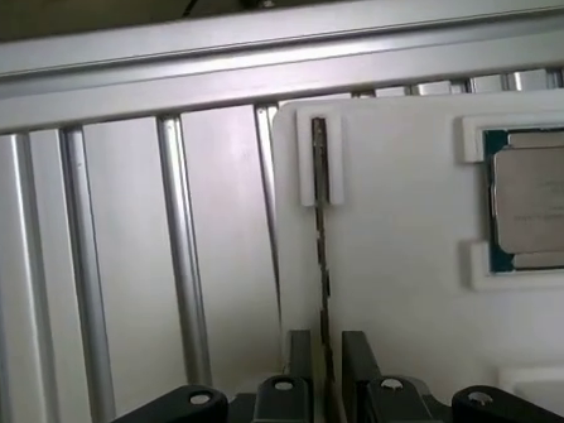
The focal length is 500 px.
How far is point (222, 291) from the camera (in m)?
0.197
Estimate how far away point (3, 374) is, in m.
0.195
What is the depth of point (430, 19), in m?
0.203
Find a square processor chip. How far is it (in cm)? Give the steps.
Position in the image: (548, 173)
Endpoints: (545, 129), (551, 268)
Span in pixels = √((551 − 545)² + (268 − 129)²) = 139 px
Physical span ≈ 5.1 cm
Depth = focal length × physical span / span in pixels = 500 × 5.1 / 139 = 18.3 cm
